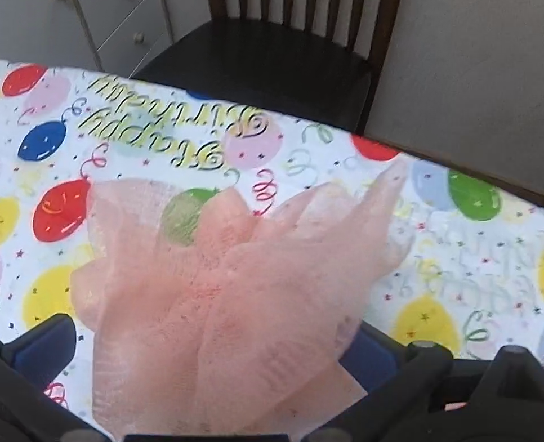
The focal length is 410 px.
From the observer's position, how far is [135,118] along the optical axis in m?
0.284

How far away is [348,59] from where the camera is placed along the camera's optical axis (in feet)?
2.679

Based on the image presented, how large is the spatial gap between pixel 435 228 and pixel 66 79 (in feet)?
1.024

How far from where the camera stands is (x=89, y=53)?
70.8 centimetres

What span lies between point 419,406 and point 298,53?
2.743 ft

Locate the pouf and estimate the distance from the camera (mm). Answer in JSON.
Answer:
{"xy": [217, 306], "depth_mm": 127}

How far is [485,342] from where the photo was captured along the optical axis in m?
0.212

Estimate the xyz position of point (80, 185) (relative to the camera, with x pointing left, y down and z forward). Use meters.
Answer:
(0.127, -0.024, 0.259)

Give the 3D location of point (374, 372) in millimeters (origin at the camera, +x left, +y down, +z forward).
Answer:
(-29, 41, 108)

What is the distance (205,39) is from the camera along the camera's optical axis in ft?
2.777

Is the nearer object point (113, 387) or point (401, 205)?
point (113, 387)

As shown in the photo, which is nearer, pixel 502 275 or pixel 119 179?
pixel 502 275

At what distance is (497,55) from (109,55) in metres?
0.847

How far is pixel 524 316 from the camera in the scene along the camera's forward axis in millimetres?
219

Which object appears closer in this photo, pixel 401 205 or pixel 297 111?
pixel 401 205

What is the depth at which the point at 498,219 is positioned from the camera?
25.1 cm

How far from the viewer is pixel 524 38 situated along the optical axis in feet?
2.403

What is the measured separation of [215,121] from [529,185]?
1.114m
